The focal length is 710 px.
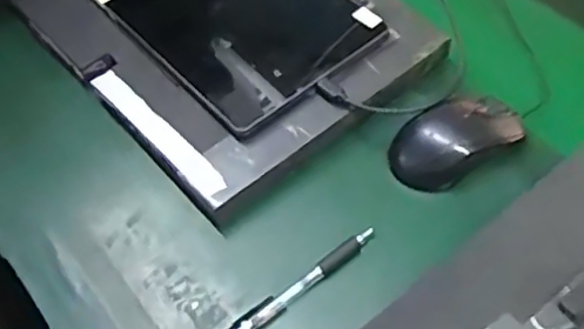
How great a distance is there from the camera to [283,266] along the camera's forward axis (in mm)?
516

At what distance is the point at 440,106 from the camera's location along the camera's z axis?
55.3 centimetres

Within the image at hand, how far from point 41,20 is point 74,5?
1.32 inches

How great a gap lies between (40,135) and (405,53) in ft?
1.070

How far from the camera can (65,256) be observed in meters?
0.545

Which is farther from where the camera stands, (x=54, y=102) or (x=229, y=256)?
(x=54, y=102)

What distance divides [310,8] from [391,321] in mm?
299

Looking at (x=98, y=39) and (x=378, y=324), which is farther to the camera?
(x=98, y=39)

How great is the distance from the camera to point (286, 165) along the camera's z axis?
55.2 centimetres

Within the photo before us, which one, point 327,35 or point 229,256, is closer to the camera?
point 229,256

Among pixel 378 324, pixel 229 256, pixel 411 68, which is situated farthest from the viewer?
pixel 411 68

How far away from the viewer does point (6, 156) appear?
61.7cm

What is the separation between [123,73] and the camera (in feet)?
2.008

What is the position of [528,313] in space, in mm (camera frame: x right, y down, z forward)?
(153, 96, 459)

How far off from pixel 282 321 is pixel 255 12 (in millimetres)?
289

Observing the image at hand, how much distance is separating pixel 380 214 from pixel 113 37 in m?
0.288

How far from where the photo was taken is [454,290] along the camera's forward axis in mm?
471

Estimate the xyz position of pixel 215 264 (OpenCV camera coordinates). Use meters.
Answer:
(-0.057, 0.074, 0.525)

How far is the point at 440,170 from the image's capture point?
0.549m

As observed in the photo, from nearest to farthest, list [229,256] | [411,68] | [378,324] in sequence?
[378,324], [229,256], [411,68]

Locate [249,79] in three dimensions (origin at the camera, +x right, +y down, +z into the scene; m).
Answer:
(-0.038, -0.076, 0.625)

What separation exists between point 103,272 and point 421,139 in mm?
261

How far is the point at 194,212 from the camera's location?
55.5 cm
